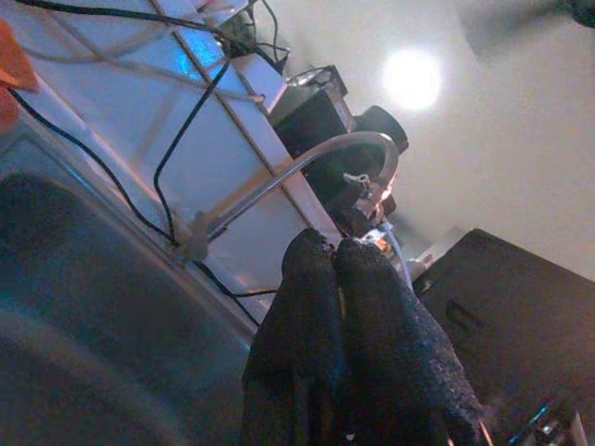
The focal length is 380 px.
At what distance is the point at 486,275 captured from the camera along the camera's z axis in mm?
625

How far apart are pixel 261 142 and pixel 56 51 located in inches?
10.53

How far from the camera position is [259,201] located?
1.983ft

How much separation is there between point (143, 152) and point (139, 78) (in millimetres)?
95

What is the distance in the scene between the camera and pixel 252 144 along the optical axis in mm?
555

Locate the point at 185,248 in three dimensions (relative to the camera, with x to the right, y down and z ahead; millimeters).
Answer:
(-163, 33, 523)

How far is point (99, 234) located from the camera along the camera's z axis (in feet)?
1.39

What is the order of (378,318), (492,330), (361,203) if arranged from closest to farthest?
(378,318), (361,203), (492,330)

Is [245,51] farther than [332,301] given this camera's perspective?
Yes

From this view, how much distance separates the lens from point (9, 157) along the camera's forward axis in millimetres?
318

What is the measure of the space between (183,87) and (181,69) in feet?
0.08

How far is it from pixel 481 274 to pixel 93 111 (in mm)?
631

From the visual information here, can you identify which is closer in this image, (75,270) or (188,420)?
(75,270)

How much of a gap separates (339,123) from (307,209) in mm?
190

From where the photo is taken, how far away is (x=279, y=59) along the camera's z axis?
1.823 ft

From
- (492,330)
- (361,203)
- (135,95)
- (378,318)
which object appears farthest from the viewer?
(492,330)

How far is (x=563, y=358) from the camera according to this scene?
502mm

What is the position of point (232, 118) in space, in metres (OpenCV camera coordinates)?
(-0.097, -0.152, 0.528)

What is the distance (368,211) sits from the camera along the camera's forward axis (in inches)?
15.87

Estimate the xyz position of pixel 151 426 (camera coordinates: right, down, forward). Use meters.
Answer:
(-0.209, 0.279, 0.515)

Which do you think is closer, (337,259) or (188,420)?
(337,259)

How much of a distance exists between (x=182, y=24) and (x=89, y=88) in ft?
0.46

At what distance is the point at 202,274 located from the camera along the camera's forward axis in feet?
1.94
